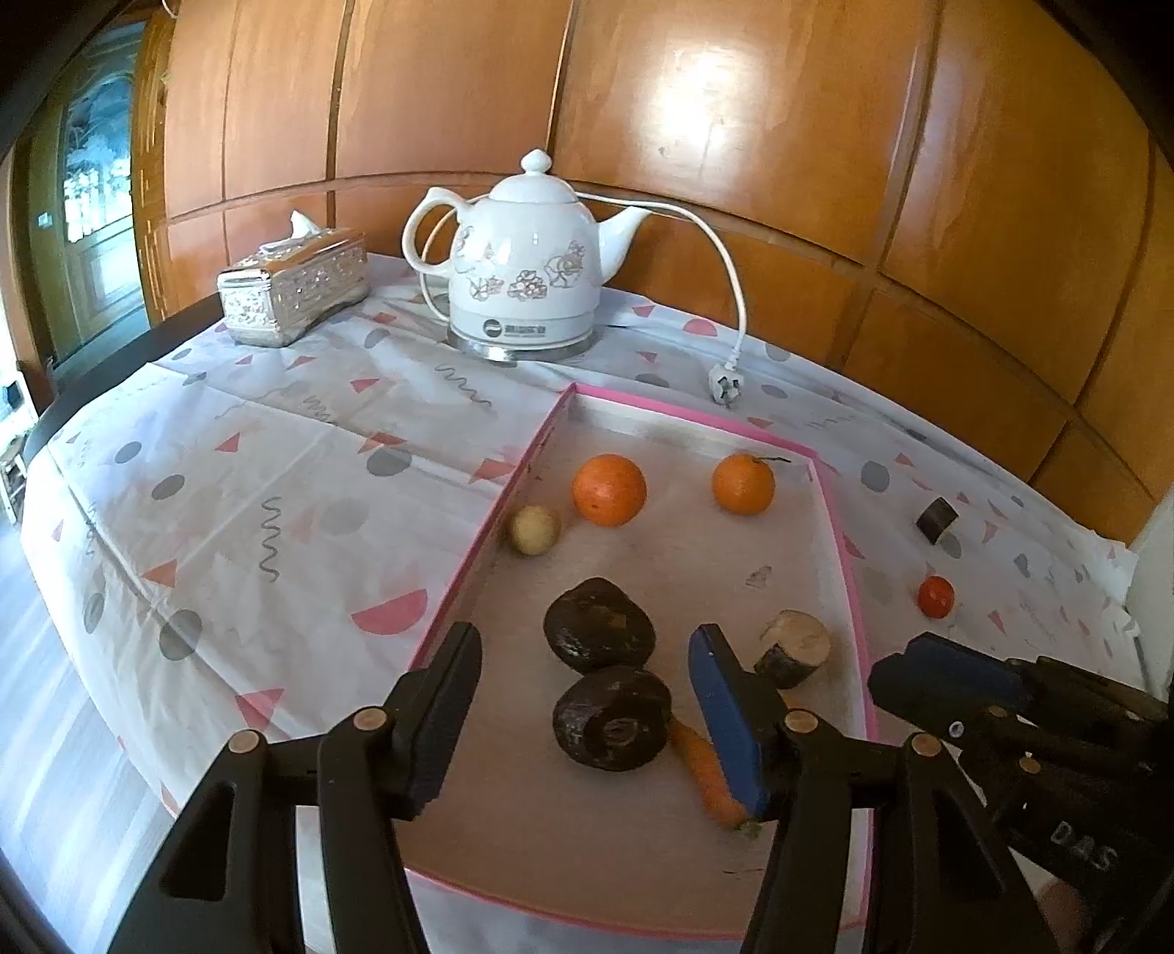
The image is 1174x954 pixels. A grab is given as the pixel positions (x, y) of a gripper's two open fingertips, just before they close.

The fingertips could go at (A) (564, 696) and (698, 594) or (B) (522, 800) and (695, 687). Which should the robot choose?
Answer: B

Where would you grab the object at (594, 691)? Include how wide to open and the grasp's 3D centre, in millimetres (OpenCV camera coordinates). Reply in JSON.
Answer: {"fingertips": [[606, 662], [616, 808]], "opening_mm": 63, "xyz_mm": [11, 85, 159]}

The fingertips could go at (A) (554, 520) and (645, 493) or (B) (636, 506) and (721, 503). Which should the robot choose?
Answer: A

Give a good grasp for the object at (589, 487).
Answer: [[555, 509], [652, 507]]

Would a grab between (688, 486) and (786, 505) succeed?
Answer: Yes

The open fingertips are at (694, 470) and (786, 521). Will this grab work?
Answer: Yes

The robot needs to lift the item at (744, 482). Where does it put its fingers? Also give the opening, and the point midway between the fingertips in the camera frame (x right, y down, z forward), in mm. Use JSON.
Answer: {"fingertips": [[683, 482], [790, 511]], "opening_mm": 75, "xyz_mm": [100, -9, 276]}

